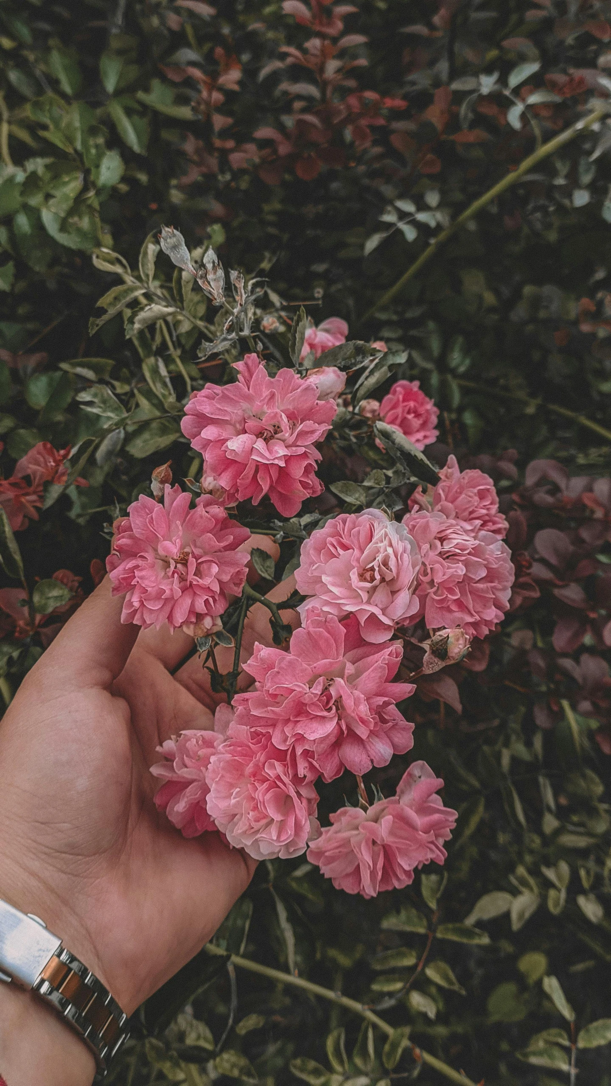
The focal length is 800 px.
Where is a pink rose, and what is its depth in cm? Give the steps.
Pixel: (329, 697)
Opposite edges: (251, 658), (412, 743)
Span in the image = sqrt((412 - 251)^2 + (743 - 658)^2) = 182 px
Physical span ≈ 5.2 cm
Distance = focal length * physical span / span in the image = 800 * 5.2 / 182 = 22.9 cm
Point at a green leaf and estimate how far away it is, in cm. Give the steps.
Pixel: (406, 453)
Opposite edges: (375, 423), (436, 483)
Span in the image = sqrt((436 - 375)^2 + (483 - 423)^2) = 86 px
Physical span ≈ 2.9 cm
Distance = focal length * physical span / span in the image = 800 * 2.9 / 86 = 27.0 cm
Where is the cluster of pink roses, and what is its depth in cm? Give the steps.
Pixel: (334, 635)
Opposite edges: (312, 331), (334, 883)
Span in the image = sqrt((334 - 312)^2 + (883 - 331)^2) = 552 px
Physical span ≈ 16.5 cm
Distance = focal length * physical span / span in the image = 800 * 16.5 / 552 = 23.9 cm
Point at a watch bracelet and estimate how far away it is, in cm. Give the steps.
Pixel: (84, 1007)
Opposite edges: (51, 958), (115, 1053)
Span in the image = sqrt((115 - 51)^2 + (1053 - 958)^2) = 115 px
Physical span ≈ 3.9 cm
Distance = focal length * physical span / span in the image = 800 * 3.9 / 115 = 27.1 cm
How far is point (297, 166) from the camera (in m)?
0.377
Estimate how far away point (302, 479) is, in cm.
23.9
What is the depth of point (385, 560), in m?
0.234
